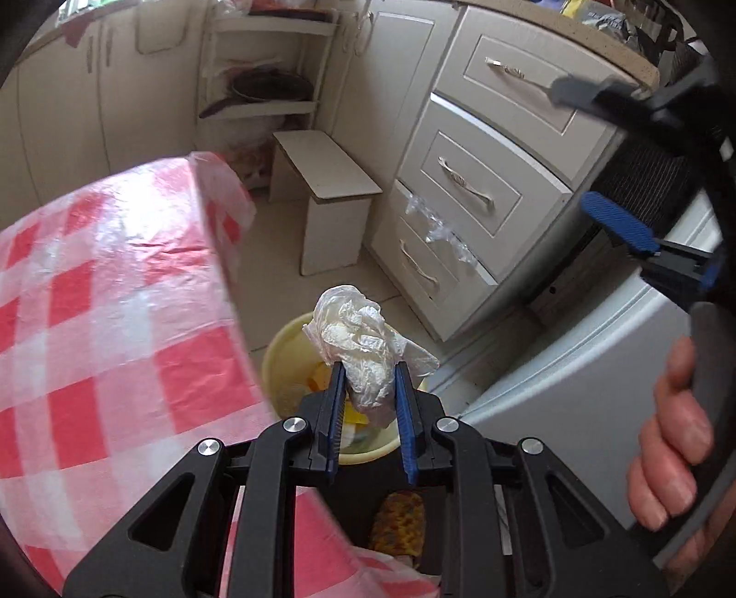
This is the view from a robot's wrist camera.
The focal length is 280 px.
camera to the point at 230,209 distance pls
approx. 0.440 meters

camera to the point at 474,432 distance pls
approx. 0.072 meters

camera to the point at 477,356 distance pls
approx. 0.762 meters

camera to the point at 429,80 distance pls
approx. 0.432 meters

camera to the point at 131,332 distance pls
approx. 0.142 meters

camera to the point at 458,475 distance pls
approx. 0.056 meters

